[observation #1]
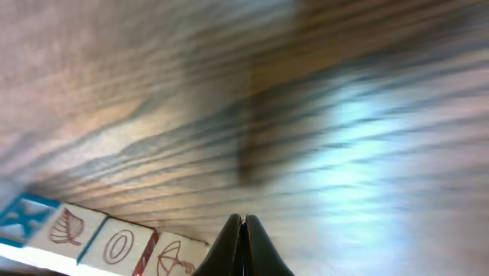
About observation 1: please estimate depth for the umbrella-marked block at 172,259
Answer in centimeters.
13.9 cm
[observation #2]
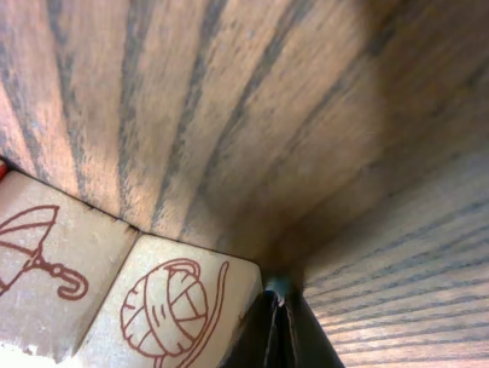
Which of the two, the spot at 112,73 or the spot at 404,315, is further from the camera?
The spot at 404,315
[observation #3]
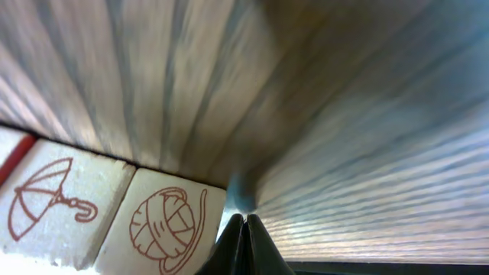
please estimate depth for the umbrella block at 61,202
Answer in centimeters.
7.3 cm
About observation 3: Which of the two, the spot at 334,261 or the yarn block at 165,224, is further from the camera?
The spot at 334,261
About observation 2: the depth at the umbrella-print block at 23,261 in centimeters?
8.0 cm
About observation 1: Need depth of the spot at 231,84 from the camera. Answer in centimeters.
7.1 cm
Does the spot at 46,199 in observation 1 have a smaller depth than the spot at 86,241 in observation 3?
No
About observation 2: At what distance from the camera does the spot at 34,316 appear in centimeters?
7.8 cm
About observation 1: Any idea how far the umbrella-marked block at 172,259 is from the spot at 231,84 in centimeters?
11.4 cm
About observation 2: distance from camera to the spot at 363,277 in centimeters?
7.5 cm
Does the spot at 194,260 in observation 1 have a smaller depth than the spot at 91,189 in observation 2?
No
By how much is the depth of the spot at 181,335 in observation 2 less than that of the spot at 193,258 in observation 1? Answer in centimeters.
6.1 cm
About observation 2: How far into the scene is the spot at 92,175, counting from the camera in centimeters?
7.7 cm
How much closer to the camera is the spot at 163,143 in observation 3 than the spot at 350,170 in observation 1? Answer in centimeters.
2.2 cm
